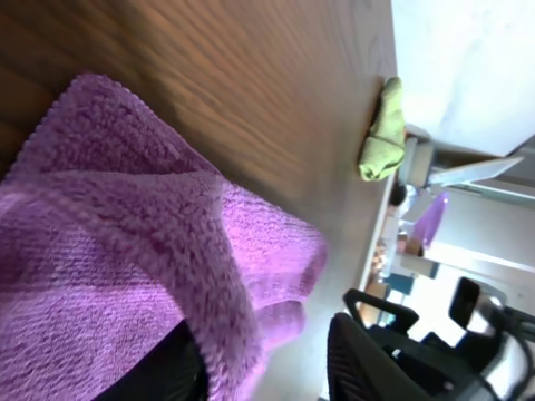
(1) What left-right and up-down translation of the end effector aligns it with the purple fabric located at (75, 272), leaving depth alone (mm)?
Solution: Left: 57 mm, up: 5 mm.
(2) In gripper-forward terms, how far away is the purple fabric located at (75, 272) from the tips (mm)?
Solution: 18 mm.
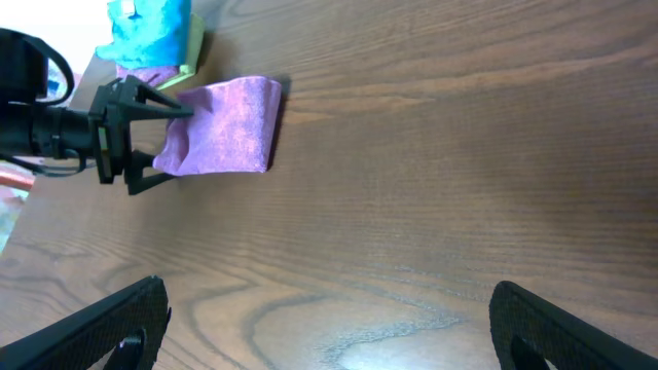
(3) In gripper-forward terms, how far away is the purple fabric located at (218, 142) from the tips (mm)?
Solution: 300 mm.
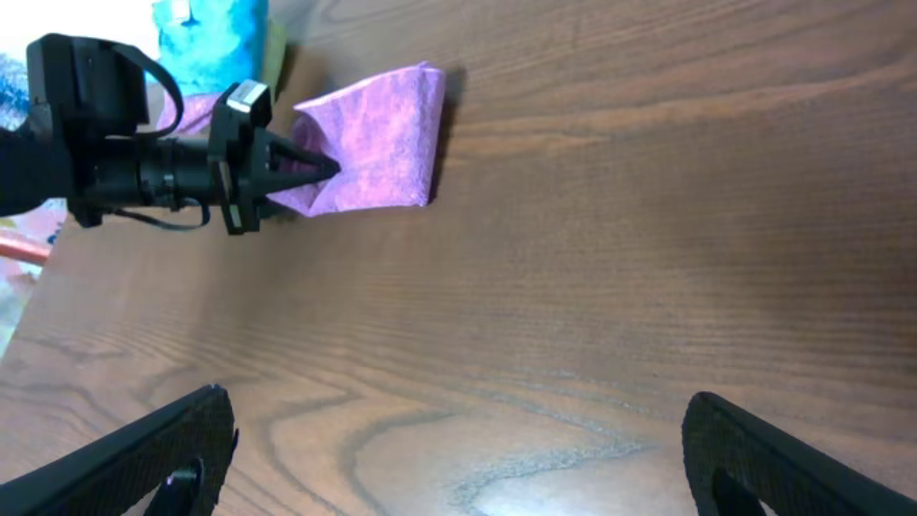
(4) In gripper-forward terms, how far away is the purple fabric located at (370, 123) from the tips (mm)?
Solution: 319 mm.
